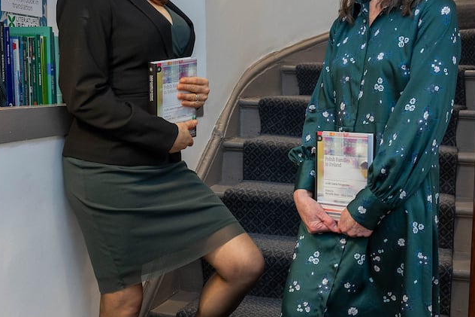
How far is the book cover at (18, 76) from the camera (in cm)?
171.0
